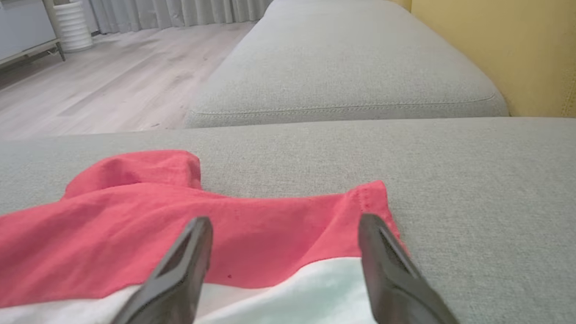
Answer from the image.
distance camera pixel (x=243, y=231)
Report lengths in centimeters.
Depth: 20.0 centimeters.

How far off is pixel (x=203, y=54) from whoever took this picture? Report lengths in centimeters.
About 253.8 centimeters from the camera.

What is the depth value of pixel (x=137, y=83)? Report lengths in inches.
About 80.9 inches from the camera.

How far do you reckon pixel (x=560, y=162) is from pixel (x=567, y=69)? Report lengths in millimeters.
274 millimeters or so.

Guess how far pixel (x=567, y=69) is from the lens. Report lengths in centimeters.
Somewhere near 50.8 centimeters.

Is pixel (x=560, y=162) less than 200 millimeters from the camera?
no

